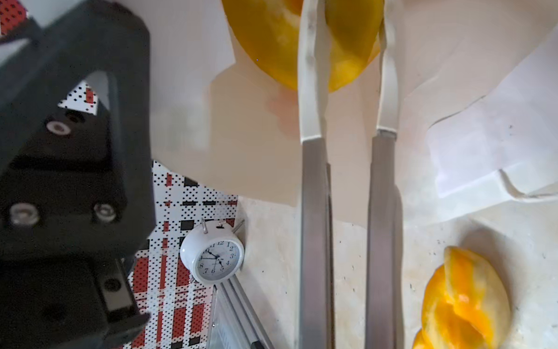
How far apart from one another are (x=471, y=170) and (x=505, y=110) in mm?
37

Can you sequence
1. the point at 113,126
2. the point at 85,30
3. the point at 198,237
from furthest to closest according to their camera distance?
the point at 198,237, the point at 113,126, the point at 85,30

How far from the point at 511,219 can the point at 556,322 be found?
53 mm

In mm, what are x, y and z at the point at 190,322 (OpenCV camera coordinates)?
(-172, 284, 673)

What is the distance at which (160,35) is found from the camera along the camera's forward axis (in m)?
0.11

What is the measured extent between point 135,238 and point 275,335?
0.34 m

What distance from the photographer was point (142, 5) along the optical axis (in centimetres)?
9.8

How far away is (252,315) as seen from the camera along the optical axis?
0.49 metres

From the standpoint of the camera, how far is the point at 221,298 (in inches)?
24.31

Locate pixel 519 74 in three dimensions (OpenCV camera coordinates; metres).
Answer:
(0.132, -0.052, 0.154)

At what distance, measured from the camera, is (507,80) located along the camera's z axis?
160 millimetres

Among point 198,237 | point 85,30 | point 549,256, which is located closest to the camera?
point 85,30

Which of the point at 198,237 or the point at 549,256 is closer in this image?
the point at 549,256

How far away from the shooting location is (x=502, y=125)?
162mm

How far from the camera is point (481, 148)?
6.76 inches

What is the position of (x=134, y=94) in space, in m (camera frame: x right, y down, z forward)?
(-0.042, -0.022, 0.108)

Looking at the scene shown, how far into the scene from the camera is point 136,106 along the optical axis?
110mm

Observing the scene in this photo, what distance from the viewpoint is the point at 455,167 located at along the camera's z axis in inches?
7.37

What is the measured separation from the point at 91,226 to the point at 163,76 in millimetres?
55

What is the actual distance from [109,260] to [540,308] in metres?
0.20

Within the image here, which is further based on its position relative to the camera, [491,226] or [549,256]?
[491,226]

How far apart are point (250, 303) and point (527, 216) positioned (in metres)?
0.42
